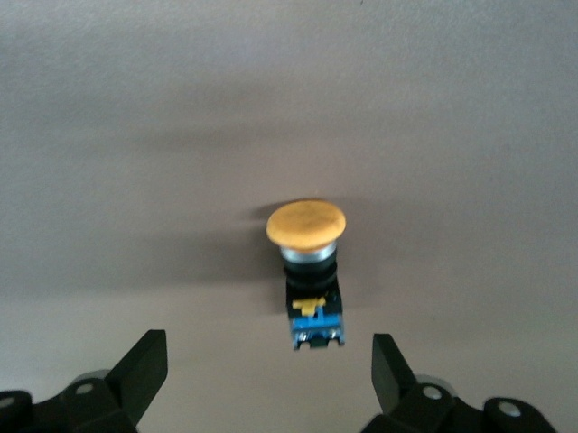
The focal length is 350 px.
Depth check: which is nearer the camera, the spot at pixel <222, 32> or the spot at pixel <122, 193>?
The spot at pixel <222, 32>.

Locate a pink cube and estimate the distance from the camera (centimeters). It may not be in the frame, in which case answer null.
null

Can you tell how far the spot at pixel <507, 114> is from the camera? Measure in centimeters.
~16.4 cm.

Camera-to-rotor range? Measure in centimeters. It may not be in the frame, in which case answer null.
null

